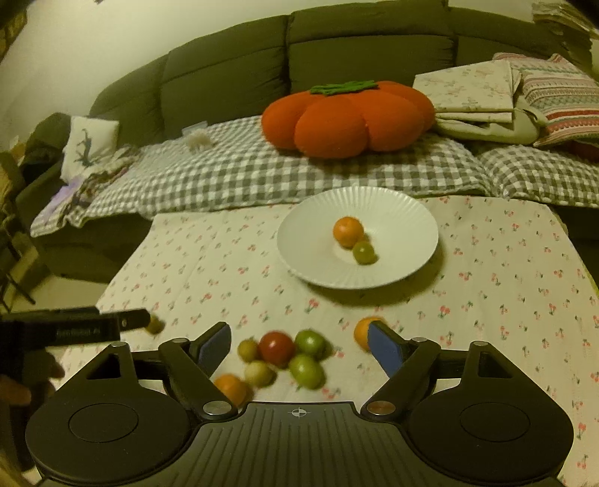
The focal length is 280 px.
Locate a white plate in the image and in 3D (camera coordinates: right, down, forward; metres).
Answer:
(311, 225), at (0.016, -0.050, 0.405)

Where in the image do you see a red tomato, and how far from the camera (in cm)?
(277,347), 26.1 cm

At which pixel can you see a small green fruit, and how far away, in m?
(364, 252), 0.343 m

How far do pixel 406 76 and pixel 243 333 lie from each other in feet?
2.89

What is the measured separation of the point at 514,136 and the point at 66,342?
2.532 ft

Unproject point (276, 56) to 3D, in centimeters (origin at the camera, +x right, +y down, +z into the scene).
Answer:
(-8.8, -73.5, 81.3)

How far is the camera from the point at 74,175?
3.312 feet

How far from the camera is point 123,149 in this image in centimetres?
92.4

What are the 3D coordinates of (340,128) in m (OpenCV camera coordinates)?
(0.066, -0.217, 0.424)

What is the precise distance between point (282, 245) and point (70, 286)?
1.32 m

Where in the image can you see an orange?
[231,388]

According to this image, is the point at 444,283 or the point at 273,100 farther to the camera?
the point at 273,100

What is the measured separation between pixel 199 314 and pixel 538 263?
474 millimetres

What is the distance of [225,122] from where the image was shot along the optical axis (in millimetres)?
889

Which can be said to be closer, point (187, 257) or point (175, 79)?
point (187, 257)

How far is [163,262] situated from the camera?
454mm

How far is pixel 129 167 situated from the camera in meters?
0.87

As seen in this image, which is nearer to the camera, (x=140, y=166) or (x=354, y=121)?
(x=354, y=121)

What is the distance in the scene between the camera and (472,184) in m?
0.39

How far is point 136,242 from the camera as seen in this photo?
67.4 centimetres

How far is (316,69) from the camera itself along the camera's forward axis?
31.55 inches
